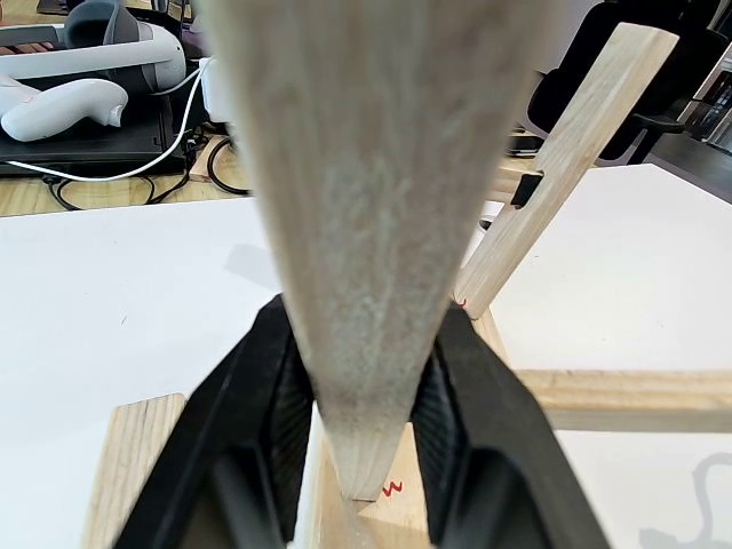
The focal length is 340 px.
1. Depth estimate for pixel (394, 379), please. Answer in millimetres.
65 millimetres
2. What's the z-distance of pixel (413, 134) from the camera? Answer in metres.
0.038 metres
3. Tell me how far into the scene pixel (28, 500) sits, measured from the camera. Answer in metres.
0.167 metres
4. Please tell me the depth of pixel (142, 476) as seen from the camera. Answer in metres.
0.168 metres
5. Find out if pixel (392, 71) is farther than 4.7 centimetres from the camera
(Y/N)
N
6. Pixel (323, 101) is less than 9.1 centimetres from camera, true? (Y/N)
Y
